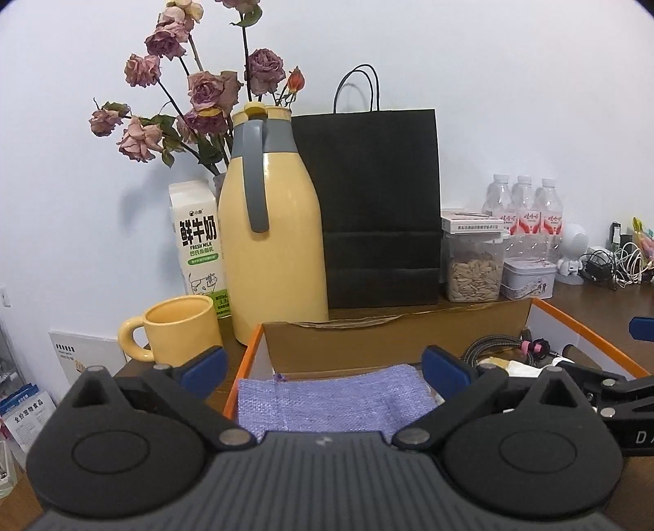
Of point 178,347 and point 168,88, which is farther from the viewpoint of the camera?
point 168,88

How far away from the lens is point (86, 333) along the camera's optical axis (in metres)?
0.741

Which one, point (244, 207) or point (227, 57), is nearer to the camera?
point (244, 207)

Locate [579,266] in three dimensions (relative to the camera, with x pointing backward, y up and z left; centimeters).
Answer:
(-52.7, 1.6, -59.1)

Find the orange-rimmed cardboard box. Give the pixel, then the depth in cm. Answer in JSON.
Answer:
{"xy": [245, 360], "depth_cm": 23.8}

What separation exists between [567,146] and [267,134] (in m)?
0.663

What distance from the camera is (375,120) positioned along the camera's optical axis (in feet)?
1.434

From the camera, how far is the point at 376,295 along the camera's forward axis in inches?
19.85

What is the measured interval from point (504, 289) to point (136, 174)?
82.4 centimetres

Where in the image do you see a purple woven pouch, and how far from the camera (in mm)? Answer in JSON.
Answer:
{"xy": [335, 404], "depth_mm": 200}

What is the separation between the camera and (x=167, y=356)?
0.314m

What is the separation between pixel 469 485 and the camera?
1.60 inches

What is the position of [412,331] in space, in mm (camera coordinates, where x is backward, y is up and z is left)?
(-313, -62, -93)

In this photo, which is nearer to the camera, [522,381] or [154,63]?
[522,381]

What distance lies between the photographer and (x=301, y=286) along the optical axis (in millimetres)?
379

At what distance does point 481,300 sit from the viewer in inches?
18.96

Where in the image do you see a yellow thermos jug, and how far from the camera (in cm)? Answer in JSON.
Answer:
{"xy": [274, 229], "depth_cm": 34.6}

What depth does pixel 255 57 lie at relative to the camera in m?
0.351

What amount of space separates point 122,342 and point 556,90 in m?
0.959

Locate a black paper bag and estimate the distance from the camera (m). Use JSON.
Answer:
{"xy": [376, 204], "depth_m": 0.473}

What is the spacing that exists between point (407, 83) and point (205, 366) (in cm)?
60.1

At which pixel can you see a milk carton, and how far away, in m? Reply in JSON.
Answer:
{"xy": [200, 249], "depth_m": 0.453}

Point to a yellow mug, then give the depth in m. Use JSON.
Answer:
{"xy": [176, 331], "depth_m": 0.306}
